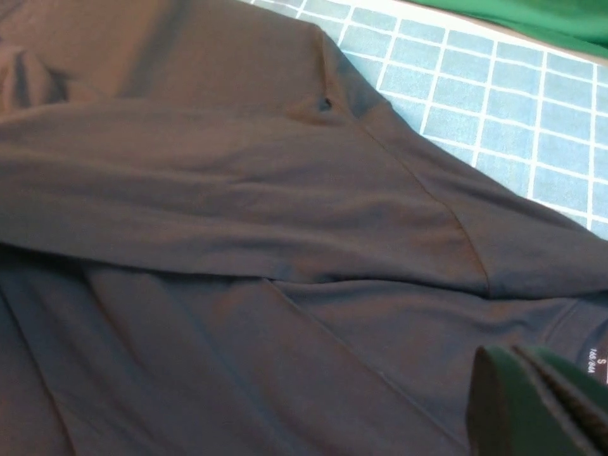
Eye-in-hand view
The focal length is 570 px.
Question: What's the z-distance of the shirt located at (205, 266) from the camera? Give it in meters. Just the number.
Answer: 0.416

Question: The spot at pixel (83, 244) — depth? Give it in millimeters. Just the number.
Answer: 421

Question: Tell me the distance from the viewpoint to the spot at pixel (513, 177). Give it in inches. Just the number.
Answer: 19.0

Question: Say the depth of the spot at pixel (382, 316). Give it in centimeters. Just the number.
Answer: 40.3

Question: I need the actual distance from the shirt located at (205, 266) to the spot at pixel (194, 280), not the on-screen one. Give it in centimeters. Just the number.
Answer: 1.3

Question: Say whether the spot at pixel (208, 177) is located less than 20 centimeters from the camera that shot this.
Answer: no

